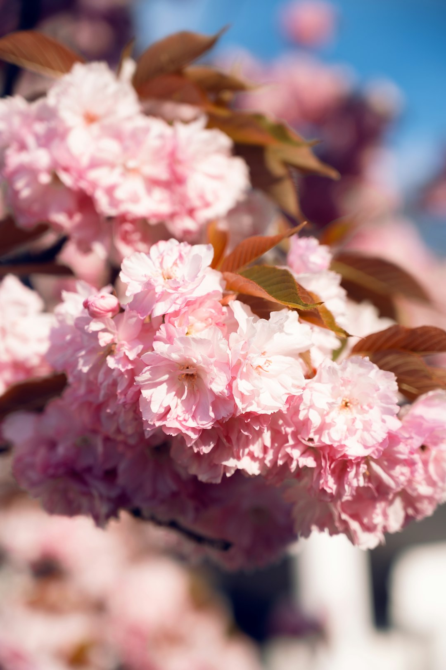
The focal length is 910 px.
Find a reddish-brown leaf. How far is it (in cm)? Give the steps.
Location: (376, 279)
Edge pixels: (332, 263), (428, 299)
Size in pixels = sqrt((428 - 332)**2 + (299 - 263)**2) = 103 px
Actual size ~ 4.8 cm
Depth = focal length * actual size / size in pixels = 910 * 4.8 / 103 = 42.4 cm
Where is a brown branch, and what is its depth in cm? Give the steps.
Location: (183, 531)
Edge pixels: (129, 510), (228, 549)
Size in pixels = sqrt((228 - 129)**2 + (549 - 510)**2) = 106 px
Actual size ~ 5.2 cm
Depth = focal length * actual size / size in pixels = 910 * 5.2 / 106 = 44.6 cm
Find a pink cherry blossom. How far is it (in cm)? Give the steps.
Location: (203, 177)
Edge pixels: (195, 236), (205, 119)
Size in pixels = sqrt((205 - 195)**2 + (236 - 119)**2) = 117 px
Actual size ~ 5.3 cm
Depth = focal length * actual size / size in pixels = 910 * 5.3 / 117 = 41.2 cm
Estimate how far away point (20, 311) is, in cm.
42.5
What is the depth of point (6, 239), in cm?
43.9
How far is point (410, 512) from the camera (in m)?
0.358
